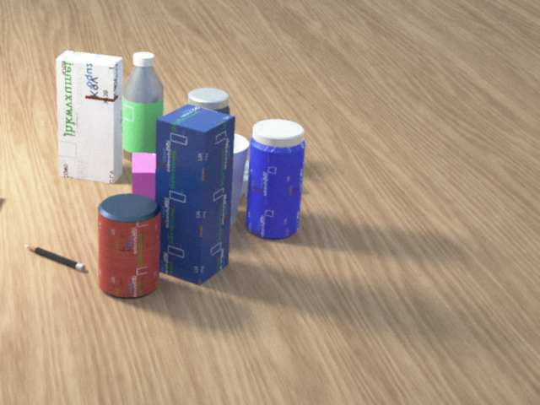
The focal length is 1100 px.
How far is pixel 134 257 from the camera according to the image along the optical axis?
129.6cm

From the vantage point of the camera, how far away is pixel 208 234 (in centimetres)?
134.7

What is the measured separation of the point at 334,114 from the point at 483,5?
0.911 meters

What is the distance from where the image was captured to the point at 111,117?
5.165 feet

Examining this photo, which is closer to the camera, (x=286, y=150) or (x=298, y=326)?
(x=298, y=326)

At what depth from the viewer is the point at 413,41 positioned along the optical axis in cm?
237.1

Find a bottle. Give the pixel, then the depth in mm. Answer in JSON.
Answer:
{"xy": [142, 107], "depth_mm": 1656}

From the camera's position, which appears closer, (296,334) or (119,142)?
(296,334)

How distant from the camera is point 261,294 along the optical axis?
4.441 ft

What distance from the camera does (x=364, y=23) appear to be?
2.480 metres

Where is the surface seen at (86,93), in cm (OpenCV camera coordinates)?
(-26.2, -15.6, 156.7)

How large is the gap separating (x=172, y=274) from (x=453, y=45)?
1.189m

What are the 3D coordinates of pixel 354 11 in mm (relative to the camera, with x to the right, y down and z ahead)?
(198, -447, 2566)

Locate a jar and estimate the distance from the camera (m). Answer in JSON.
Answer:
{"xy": [275, 179], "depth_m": 1.442}

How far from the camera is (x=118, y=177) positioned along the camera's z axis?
1638 mm

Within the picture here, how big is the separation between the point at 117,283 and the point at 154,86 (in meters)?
0.438

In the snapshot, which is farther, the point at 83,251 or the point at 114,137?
the point at 114,137

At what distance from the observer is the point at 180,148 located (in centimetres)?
130.2

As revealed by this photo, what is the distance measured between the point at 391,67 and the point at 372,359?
1074mm
